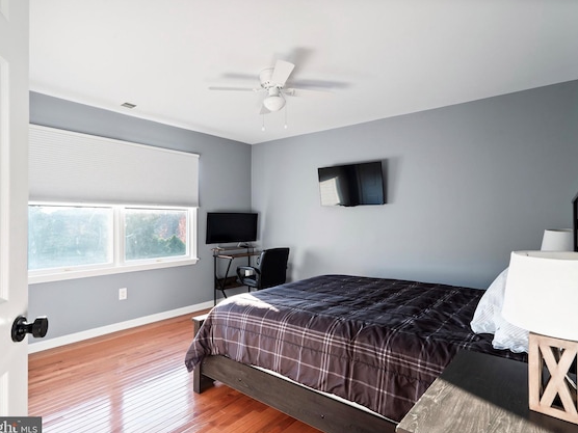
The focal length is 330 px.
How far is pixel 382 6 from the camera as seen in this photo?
71.5 inches

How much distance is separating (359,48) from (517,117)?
1.83m

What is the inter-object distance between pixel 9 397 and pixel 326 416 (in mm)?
1490

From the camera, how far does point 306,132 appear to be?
4.52m

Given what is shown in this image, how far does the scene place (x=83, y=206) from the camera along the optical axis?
11.6 feet

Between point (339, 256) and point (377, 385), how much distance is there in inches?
104

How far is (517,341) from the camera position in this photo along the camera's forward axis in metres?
1.43

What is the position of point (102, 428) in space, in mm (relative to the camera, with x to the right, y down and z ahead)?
(-1163, 1326, 2080)

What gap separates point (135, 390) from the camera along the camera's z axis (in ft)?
8.23

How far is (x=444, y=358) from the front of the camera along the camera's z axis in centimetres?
151

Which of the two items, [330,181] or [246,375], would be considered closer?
[246,375]

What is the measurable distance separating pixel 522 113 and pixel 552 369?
284 centimetres

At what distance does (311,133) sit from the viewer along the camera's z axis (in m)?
4.54

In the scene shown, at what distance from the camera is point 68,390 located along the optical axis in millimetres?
2526

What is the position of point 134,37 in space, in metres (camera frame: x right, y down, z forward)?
(-1.01, -1.17, 2.19)

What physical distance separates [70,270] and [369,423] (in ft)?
10.5

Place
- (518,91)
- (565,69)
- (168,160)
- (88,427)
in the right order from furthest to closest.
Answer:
(168,160) → (518,91) → (565,69) → (88,427)

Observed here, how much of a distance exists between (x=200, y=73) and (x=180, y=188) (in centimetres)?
188

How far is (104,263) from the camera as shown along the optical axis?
3.70m

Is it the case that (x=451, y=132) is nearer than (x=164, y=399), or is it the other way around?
(x=164, y=399)

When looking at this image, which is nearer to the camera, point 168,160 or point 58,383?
point 58,383

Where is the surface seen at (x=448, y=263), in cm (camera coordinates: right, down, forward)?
(170, 50, 339)

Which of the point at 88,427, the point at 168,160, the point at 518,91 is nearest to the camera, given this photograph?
the point at 88,427
